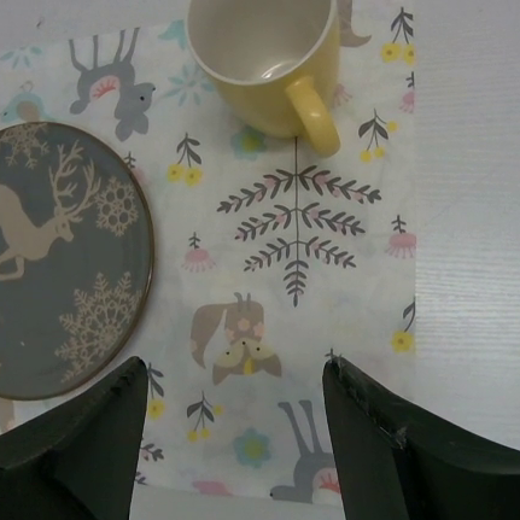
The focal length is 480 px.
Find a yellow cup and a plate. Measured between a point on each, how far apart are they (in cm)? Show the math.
Yellow cup: pixel (268, 53), depth: about 32.8 cm
Plate: pixel (35, 244), depth: about 37.3 cm
Offset across the image: about 22.2 cm
Depth offset = 37.3 - 32.8 = 4.5 cm
Straight-line distance = sqrt(offset across the image^2 + depth offset^2) = sqrt(22.2^2 + 4.5^2) = 22.7 cm
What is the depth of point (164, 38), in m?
0.362
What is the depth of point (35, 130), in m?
0.366
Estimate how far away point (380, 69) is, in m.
0.319
